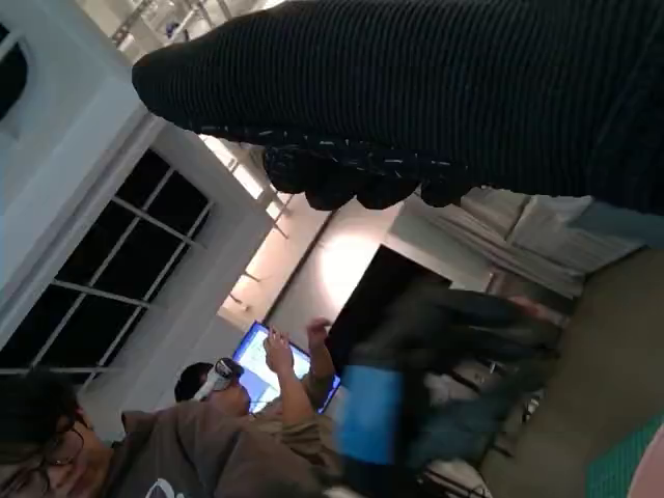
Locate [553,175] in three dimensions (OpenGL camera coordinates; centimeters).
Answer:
(3.3, 1.1, -6.2)

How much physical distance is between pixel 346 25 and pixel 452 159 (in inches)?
1.07

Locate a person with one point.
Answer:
[157, 447]

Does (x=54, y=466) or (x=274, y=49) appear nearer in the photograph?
(x=274, y=49)

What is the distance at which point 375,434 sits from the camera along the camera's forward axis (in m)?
0.16

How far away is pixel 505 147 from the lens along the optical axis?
0.06 metres

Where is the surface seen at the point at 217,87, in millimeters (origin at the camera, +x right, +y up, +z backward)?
(-20, 29, -75)

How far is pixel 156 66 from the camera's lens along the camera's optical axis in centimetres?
8.1

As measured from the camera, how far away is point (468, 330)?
0.626 ft

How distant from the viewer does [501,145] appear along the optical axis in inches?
2.46

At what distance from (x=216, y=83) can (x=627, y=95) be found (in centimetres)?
6.3

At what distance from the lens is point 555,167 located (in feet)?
0.20

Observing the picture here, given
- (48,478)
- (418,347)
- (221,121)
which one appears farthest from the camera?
(48,478)

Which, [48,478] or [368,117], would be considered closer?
[368,117]

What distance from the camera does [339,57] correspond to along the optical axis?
6.6 cm

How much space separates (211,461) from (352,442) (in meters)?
0.49

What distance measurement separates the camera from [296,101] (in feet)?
0.23
